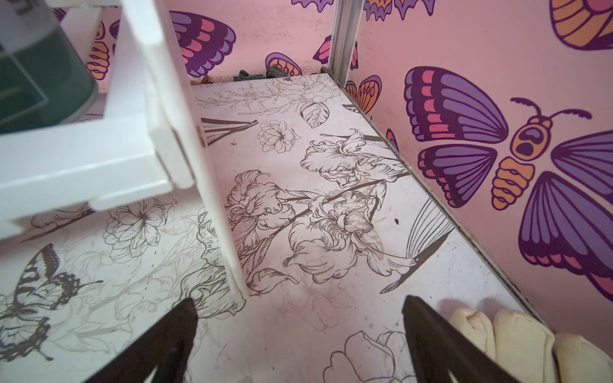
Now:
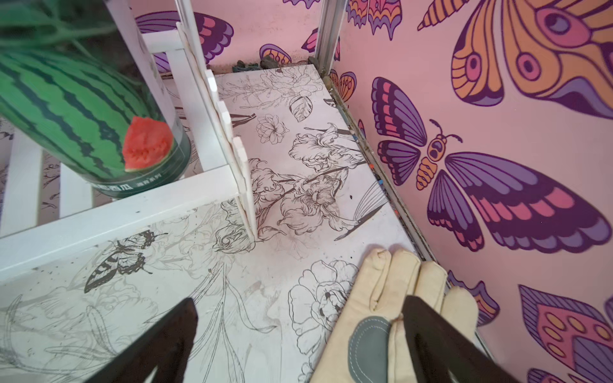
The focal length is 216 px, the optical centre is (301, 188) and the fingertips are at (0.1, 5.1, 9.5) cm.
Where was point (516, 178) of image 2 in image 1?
out of view
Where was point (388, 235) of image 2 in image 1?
[469, 283]
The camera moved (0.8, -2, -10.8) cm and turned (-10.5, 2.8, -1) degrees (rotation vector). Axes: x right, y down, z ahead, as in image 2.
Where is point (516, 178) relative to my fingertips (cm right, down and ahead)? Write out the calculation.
In image 1: out of view, so can't triangulate
Depth ≈ 22.3 cm
Right of the camera ≈ 22.3 cm
Down from the camera ≈ -0.9 cm
From the fingertips = (right, down, depth) - fingertips = (22.3, -0.9, 22.3) - (0.1, 5.1, 9.5) = (22.2, -6.0, 12.8) cm
Between the fingers? no
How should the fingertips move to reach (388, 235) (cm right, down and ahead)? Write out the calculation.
In image 1: (469, 283)
Lens distortion: small
Without the rotation = (469, 283) rotated by (10.5, -2.8, 1) degrees = (442, 239)
Disparity in x = 442 - 388 = 54 px
Pixels from centre = 442 - 301 = 141 px
Depth = (focal length * move right - pixels from centre * move ahead) / disparity = (216 * 0.8 - 141 * (-10.8)) / 54 = (172.8 - (-1522.8)) / 54 = 1695.6 / 54 = 31.4 cm
Right of the camera ≈ 12.6 cm
Down from the camera ≈ 6.4 cm
From the fingertips = (right, down, depth) - fingertips = (12.6, 6.4, 31.4) - (0.1, 5.1, 9.5) = (12.5, 1.3, 21.9) cm
Between the fingers? no
